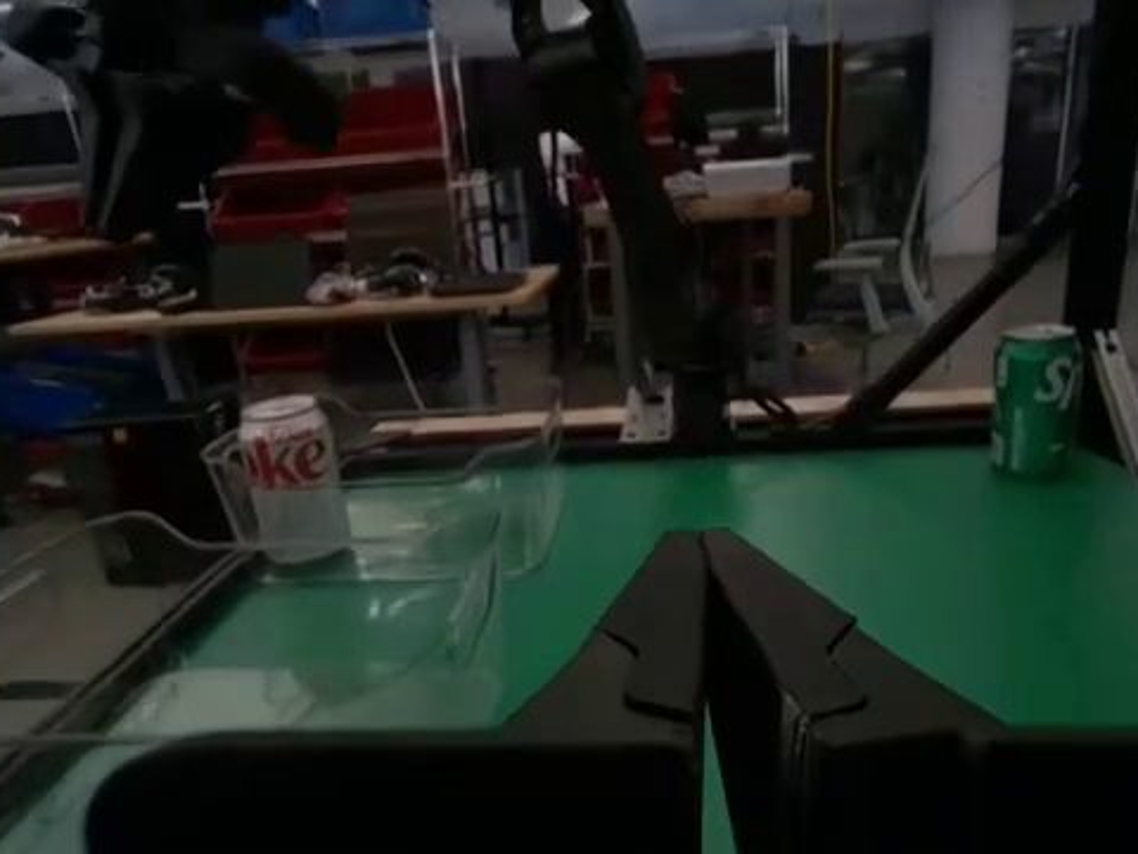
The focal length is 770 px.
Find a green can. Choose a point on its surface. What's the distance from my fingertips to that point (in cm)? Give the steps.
Where the fingertips would meet: at (693, 569), depth ≈ 11.0 cm
Green can: at (1039, 359), depth ≈ 61.7 cm
Forward = object depth - fingertip depth = 61.7 - 11.0 = 50.7 cm
Right of the fingertips ≈ 32.7 cm
Down from the fingertips ≈ -8.0 cm
Straight-line distance = sqrt(forward^2 + right^2 + down^2) = sqrt(50.7^2 + 32.7^2 + (-8.0)^2) = 60.9 cm
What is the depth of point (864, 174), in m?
4.044
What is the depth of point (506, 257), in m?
3.539
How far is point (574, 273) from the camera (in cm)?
345.3
